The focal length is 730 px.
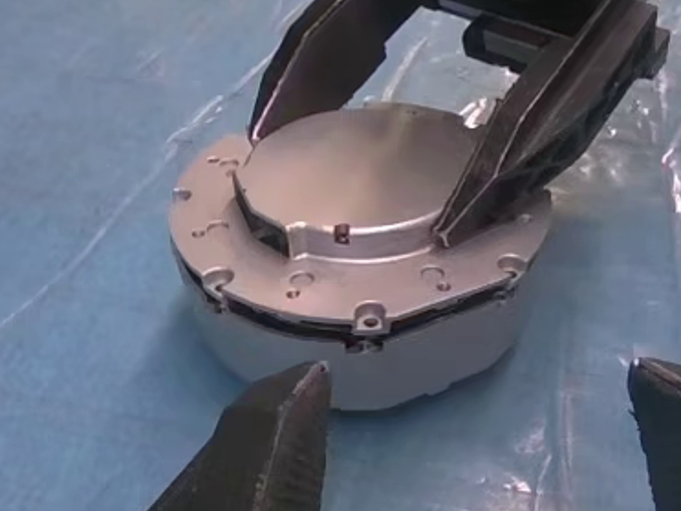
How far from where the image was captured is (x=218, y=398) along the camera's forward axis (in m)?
0.177

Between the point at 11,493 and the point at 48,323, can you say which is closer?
the point at 11,493

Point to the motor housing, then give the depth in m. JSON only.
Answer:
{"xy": [361, 339], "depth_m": 0.149}

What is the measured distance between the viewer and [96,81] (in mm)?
294

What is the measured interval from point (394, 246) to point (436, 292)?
0.015 m

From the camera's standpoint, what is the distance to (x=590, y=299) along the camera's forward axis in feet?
0.643

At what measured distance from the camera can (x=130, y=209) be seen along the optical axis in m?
0.232

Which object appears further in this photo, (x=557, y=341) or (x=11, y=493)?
(x=557, y=341)

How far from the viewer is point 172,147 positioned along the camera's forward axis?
0.257m

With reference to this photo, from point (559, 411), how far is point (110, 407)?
109 millimetres

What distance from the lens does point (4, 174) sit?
0.816 ft

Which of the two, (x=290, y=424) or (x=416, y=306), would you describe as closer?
(x=290, y=424)

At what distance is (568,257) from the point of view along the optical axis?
0.209m

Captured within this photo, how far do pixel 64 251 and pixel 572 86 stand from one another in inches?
5.89

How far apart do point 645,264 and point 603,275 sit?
15 millimetres

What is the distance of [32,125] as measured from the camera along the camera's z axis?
0.886 feet

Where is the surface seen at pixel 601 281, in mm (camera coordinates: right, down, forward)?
(76, 8, 202)

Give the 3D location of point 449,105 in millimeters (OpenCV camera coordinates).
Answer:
(42, -57, 276)
